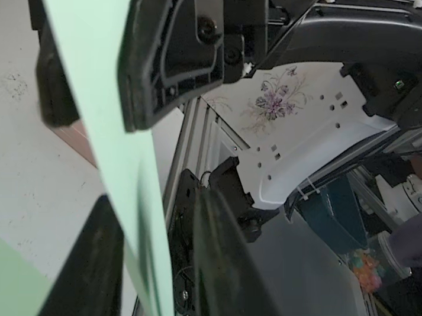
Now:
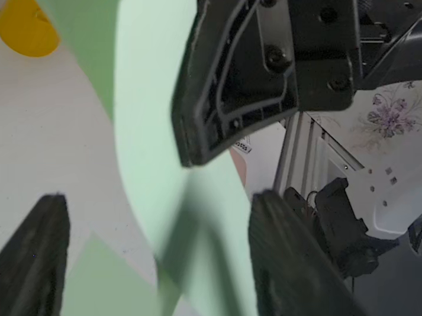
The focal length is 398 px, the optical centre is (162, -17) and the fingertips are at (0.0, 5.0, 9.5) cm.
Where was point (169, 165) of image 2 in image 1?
[116, 128]
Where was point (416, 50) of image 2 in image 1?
[308, 33]
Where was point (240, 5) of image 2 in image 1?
out of view
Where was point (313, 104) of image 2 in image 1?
[232, 77]
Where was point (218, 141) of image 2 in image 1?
[158, 107]
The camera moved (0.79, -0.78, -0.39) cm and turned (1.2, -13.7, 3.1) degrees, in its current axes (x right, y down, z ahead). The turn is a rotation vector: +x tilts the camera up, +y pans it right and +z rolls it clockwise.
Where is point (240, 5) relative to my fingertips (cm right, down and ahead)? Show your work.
Match in image 1: out of view, so can't triangulate
Depth by eye ≈ 11.8 cm
Right of the camera = (x - centre x) * depth / focal length = (240 - 162) * 11.8 / 398 = 2.3 cm
Down from the camera = (y - centre y) * depth / focal length = (5 - (-17)) * 11.8 / 398 = 0.7 cm
From the fingertips = (right, down, depth) - fingertips = (2.3, 0.7, 11.8) - (0.0, 5.0, 9.5) = (2.3, -4.3, 2.3) cm
Between the fingers? no
